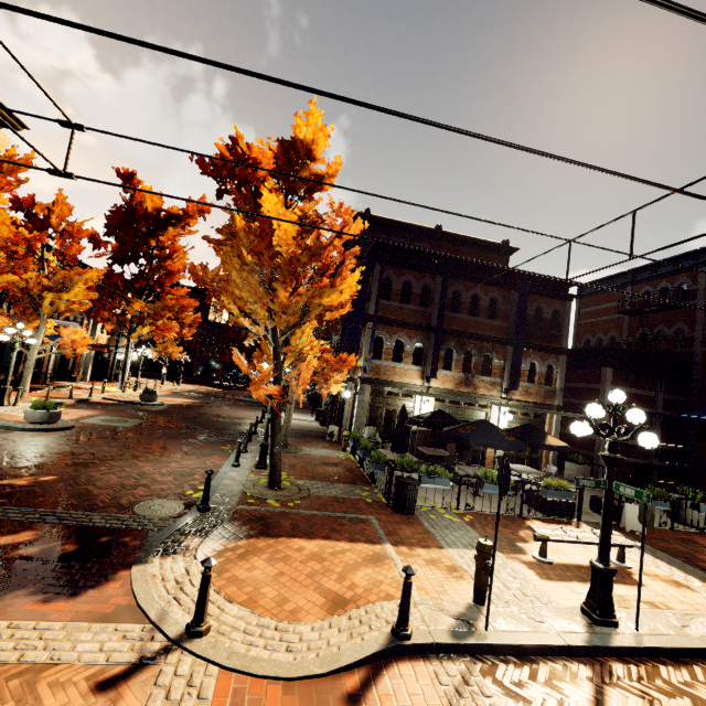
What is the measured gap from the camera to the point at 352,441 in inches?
557

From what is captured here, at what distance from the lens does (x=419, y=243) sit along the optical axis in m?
24.2

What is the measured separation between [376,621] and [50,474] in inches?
347

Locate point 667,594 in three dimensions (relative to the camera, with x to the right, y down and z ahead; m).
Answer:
(6.18, 4.73, 6.92)

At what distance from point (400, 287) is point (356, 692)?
14.6 m

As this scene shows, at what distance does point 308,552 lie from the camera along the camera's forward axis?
6516mm

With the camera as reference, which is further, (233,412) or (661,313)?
(233,412)

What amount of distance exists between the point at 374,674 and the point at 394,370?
12.7 meters

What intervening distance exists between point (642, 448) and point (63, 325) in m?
30.9

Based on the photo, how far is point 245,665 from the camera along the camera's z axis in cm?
395

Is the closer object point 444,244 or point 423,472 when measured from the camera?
point 423,472

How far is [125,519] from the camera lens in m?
7.05

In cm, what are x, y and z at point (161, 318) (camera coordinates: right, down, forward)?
(-1450, -263, 2675)

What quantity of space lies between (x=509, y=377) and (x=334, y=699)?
15709 millimetres

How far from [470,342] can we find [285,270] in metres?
11.4

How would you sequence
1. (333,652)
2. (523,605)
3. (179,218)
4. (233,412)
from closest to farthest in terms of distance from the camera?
1. (333,652)
2. (523,605)
3. (233,412)
4. (179,218)

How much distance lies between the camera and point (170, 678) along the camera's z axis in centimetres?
371

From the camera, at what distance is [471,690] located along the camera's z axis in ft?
13.5

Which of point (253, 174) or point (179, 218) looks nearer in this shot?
point (253, 174)

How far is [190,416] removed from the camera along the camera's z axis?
67.8 ft

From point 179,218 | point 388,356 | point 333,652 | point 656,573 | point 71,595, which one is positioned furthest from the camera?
point 179,218

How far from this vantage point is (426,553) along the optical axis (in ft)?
23.6

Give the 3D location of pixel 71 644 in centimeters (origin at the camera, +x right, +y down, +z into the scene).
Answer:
(-315, 327, 395)
